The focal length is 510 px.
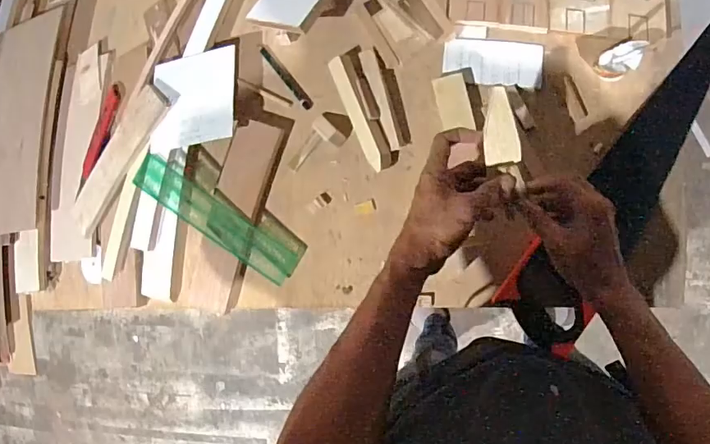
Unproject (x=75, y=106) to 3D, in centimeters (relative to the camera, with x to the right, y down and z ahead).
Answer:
(-46.5, -20.2, 72.1)

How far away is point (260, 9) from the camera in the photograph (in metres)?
0.626

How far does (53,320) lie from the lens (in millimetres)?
1890

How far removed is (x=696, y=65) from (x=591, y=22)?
0.154 m

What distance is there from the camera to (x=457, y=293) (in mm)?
588

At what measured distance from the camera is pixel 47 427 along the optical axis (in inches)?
75.52

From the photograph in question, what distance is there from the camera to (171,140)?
64.6 centimetres

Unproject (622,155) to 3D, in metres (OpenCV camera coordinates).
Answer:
(0.319, -0.092, 0.552)

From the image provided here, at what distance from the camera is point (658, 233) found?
0.535 meters

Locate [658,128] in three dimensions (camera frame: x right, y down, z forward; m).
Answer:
(0.365, -0.131, 0.541)

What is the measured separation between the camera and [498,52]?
0.589 metres

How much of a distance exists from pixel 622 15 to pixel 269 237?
52.8cm

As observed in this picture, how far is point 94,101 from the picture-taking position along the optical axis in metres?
0.701

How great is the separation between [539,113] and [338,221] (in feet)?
0.916

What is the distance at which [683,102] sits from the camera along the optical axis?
534mm
